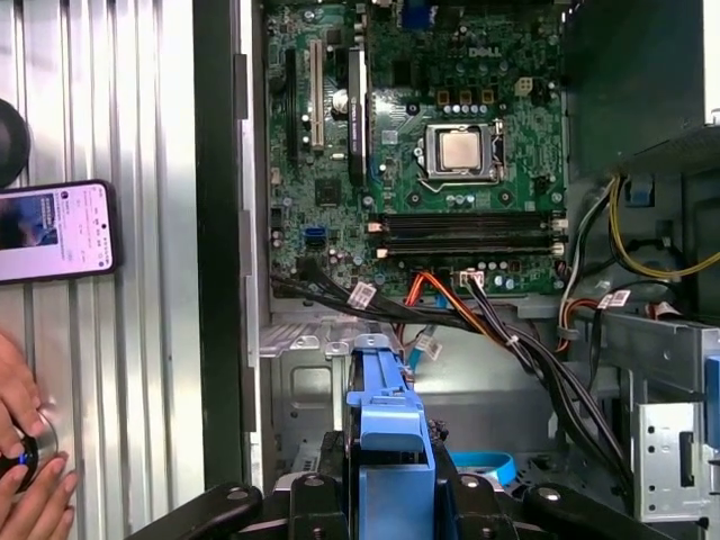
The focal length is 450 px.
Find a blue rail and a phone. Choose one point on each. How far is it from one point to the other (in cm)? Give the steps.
Blue rail: at (389, 438), depth: about 12.0 cm
Phone: at (55, 232), depth: about 37.1 cm
Offset across the image: about 27.5 cm
Depth offset = 37.1 - 12.0 = 25.1 cm
Straight-line distance = sqrt(offset across the image^2 + depth offset^2) = sqrt(27.5^2 + 25.1^2) = 37.2 cm
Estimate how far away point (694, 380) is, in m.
0.232
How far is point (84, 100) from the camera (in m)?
0.381
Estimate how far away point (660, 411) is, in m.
0.224
